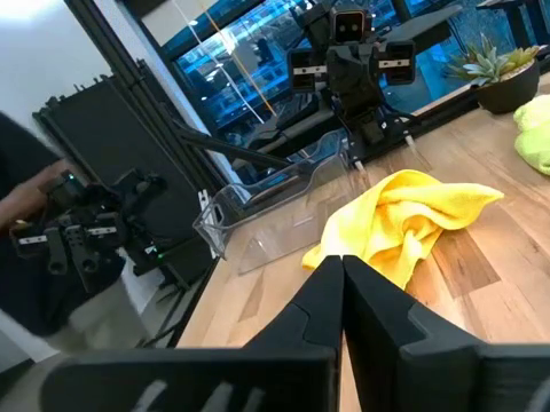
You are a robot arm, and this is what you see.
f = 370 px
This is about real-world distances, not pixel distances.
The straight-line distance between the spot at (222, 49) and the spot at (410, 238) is 3051 millimetres.
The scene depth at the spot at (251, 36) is 3013 millimetres.
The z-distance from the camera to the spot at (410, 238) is 384 millimetres.
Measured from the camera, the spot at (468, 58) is 567 millimetres away.
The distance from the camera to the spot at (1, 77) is 1688 millimetres.
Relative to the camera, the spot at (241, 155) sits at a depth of 781 millimetres.
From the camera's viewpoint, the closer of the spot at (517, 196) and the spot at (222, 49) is the spot at (517, 196).
